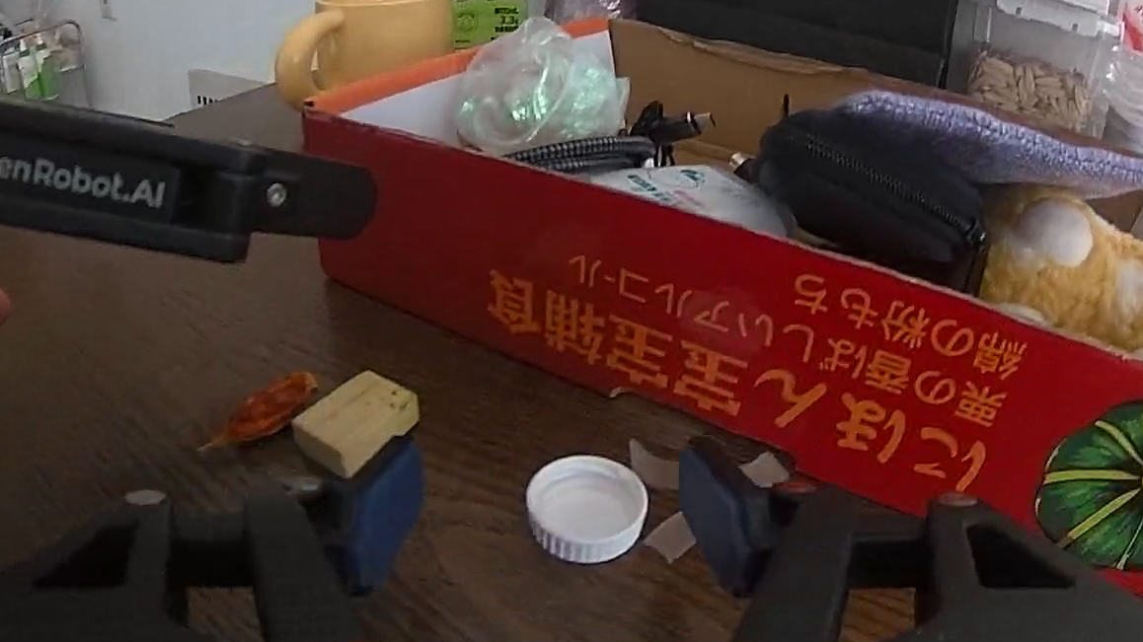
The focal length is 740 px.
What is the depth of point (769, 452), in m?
0.195
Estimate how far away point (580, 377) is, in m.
0.227
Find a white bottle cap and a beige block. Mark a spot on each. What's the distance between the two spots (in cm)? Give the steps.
White bottle cap: pixel (582, 504), depth ≈ 17.6 cm
Beige block: pixel (342, 432), depth ≈ 19.1 cm
Offset across the image ≈ 6.6 cm
Depth offset = 19.1 - 17.6 = 1.5 cm
Total distance = √(offset across the image² + depth offset²) = √(6.6² + 1.5²) = 6.8 cm
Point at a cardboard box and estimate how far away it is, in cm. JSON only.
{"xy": [900, 392], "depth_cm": 16.6}
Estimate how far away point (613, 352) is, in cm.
21.4
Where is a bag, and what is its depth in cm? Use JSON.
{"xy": [895, 210], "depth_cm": 18.6}
